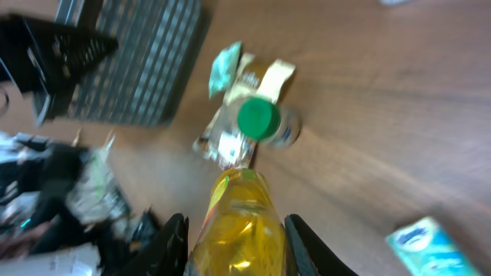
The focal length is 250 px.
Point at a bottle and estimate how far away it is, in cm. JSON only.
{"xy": [268, 122], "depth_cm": 34.6}
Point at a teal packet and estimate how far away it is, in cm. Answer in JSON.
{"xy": [423, 246], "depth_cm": 25.2}
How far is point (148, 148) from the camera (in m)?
0.737
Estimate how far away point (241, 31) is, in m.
0.553
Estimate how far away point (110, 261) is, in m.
0.447
